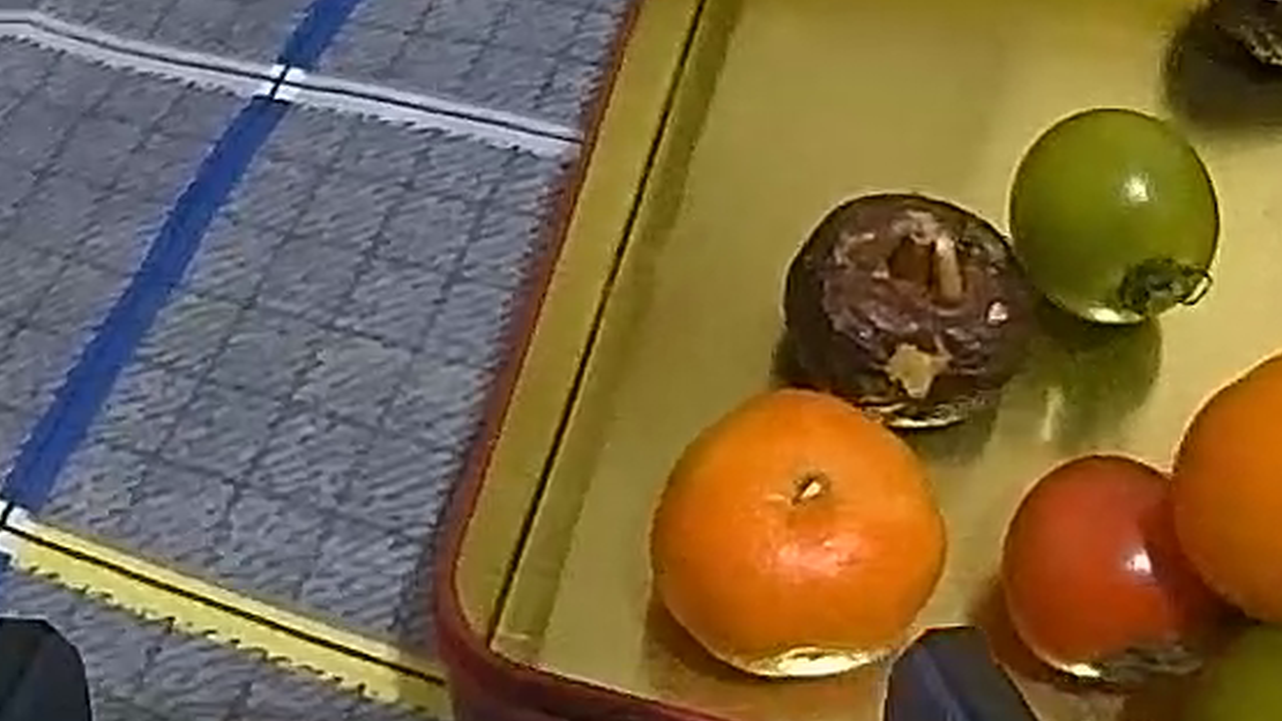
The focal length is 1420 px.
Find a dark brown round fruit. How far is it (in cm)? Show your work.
Pixel: (904, 294)
Edge pixels: (794, 254), (1020, 360)
Apparent size = sqrt((1020 - 794)^2 + (360 - 254)^2) = 250 px
True size: about 3.9 cm
Distance = focal length * true size / apparent size = 1420 * 3.9 / 250 = 22.2 cm
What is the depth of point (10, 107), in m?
0.29
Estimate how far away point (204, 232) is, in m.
0.26
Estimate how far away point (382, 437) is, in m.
0.23
